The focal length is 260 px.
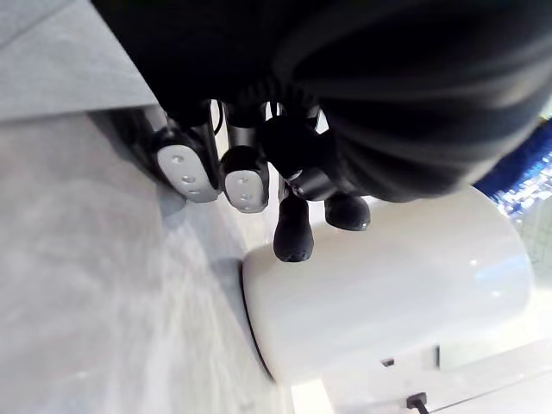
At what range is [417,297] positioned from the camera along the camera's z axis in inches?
4.87

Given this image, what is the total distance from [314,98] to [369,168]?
24 mm

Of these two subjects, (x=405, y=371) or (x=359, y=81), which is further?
(x=405, y=371)

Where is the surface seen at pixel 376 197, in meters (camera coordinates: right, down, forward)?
(0.026, -0.006, 0.075)

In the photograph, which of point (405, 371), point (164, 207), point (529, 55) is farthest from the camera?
point (405, 371)

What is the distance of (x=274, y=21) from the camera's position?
1.92 inches

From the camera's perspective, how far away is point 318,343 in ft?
0.431

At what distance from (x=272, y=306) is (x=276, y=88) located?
104mm

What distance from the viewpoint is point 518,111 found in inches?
1.84

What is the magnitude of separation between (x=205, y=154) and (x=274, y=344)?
9.8cm

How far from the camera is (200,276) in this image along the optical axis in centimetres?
10.0

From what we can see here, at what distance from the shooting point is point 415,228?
12.7 cm

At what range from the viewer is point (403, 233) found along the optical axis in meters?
0.128

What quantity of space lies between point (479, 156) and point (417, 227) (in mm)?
81

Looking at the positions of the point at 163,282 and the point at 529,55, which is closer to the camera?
the point at 529,55

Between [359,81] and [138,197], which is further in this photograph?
[138,197]

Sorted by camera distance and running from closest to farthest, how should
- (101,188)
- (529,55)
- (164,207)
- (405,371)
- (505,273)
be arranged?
(529,55)
(101,188)
(164,207)
(505,273)
(405,371)

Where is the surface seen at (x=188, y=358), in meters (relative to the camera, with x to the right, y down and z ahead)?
(-0.027, 0.040, 0.074)

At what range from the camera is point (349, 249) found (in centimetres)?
13.1

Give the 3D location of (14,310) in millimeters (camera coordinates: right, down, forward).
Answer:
(-39, 13, 37)

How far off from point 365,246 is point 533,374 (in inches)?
45.47

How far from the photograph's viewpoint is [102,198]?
63mm
